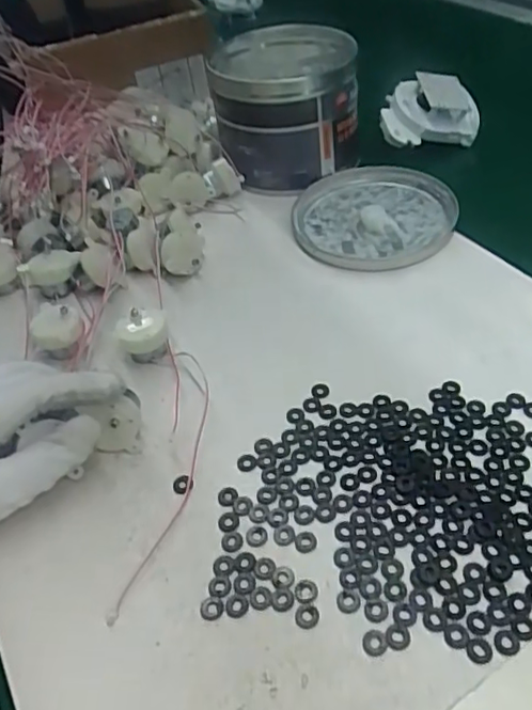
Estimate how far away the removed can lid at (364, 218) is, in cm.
51.8
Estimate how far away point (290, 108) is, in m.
0.512
